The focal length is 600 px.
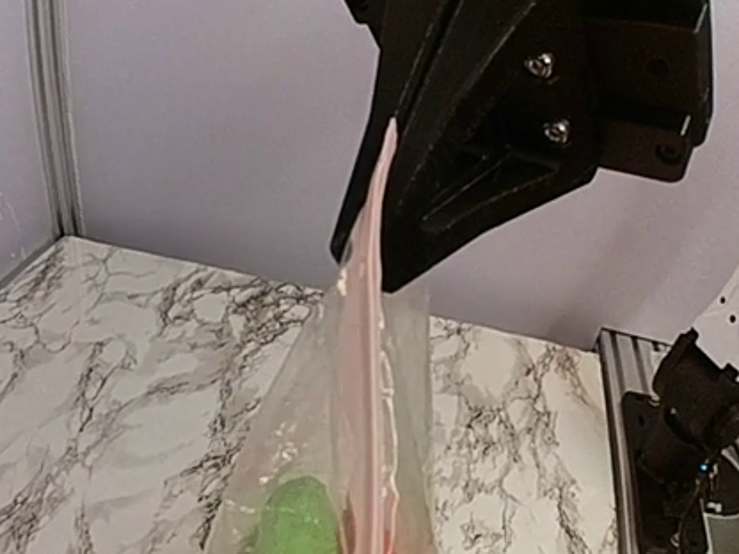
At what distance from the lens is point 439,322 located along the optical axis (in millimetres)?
676

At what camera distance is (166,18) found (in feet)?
2.004

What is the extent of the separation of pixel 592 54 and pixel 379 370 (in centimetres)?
9.8

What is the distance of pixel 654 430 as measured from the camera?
496 mm

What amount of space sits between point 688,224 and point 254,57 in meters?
0.515

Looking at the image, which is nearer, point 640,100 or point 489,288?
point 640,100

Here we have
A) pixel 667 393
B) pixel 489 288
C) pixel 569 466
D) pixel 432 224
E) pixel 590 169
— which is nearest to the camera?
pixel 432 224

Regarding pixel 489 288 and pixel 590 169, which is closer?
pixel 590 169

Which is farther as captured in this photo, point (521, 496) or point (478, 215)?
point (521, 496)

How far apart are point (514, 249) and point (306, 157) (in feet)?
0.847

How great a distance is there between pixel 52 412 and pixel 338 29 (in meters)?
0.472

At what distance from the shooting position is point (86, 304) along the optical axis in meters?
0.628

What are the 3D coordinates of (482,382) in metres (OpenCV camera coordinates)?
(0.116, 0.107, 0.598)

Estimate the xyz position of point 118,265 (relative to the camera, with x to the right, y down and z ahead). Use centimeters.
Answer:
(-31.2, -1.7, 70.1)

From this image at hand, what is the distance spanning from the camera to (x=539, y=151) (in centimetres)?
15.4

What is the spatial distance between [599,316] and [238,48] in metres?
0.523

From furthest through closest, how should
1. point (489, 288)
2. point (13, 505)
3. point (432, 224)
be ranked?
point (489, 288), point (13, 505), point (432, 224)

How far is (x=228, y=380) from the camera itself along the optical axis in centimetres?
55.7

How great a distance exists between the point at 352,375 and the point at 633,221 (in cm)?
60.4

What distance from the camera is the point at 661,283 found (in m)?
0.658

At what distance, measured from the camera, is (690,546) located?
0.432 m

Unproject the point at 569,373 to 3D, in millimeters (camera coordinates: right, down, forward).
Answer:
(219, 103, 626)

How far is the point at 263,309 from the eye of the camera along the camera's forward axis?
2.157 ft
